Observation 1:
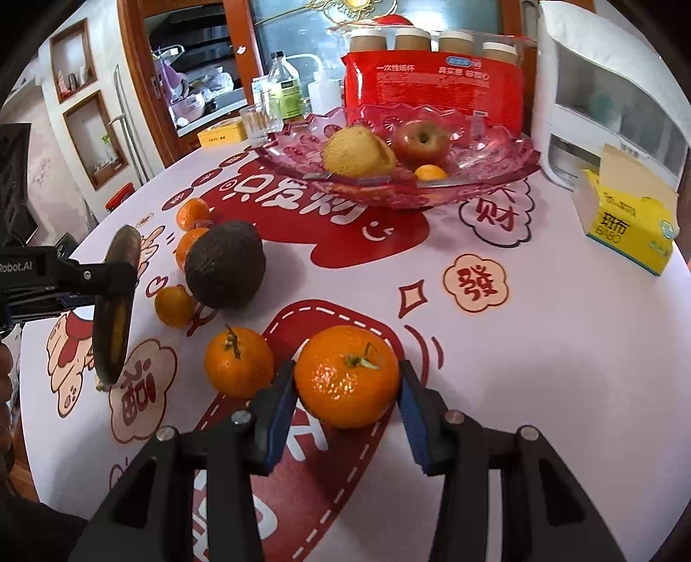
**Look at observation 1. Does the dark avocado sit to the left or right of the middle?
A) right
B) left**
B) left

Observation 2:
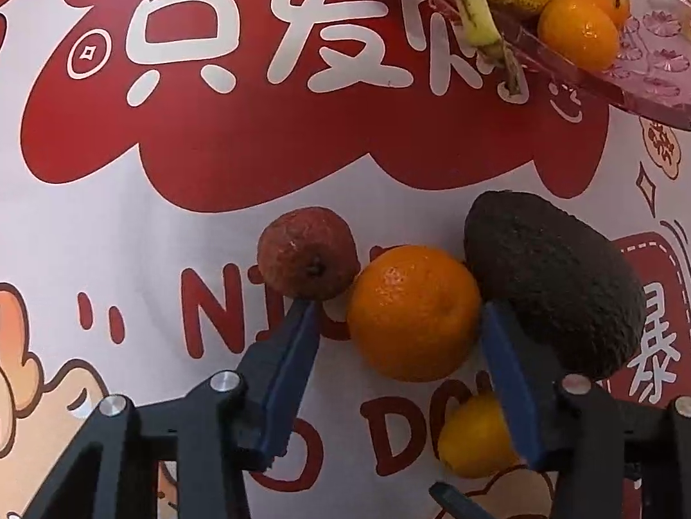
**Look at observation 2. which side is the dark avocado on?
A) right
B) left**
A) right

